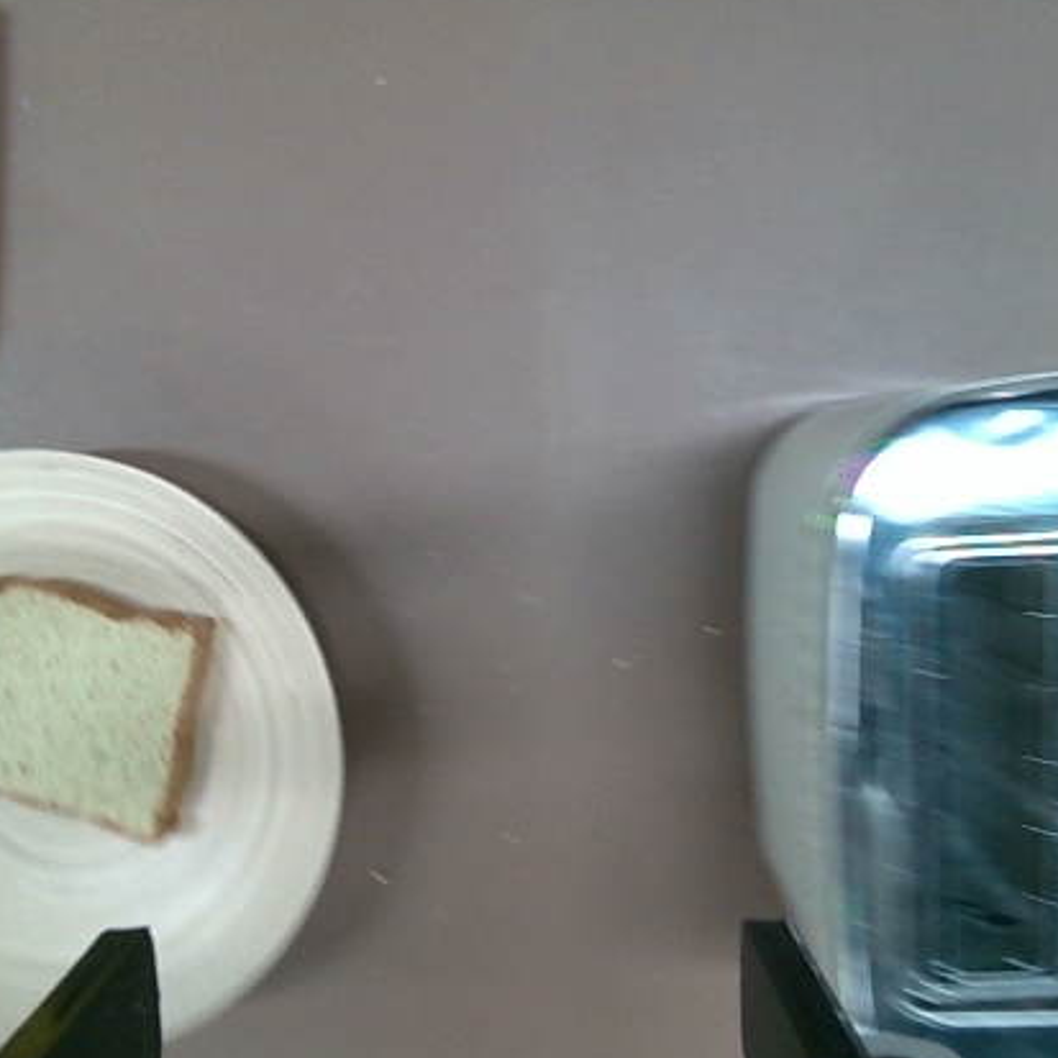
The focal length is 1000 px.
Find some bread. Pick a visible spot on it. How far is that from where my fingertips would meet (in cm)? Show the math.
Where the fingertips would meet: at (450, 941), depth ≈ 16.4 cm
Bread: at (52, 690), depth ≈ 49.5 cm
Ahead = object depth - fingertip depth = 49.5 - 16.4 = 33.1 cm
Right of the fingertips ≈ -22.2 cm
Down from the fingertips ≈ -0.5 cm
Straight-line distance = √(ahead² + right² + down²) = √(33.1² + (-22.2)² + (-0.5)²) = 39.9 cm
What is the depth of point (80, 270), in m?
0.495
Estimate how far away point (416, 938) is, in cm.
52.8
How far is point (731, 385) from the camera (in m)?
0.480
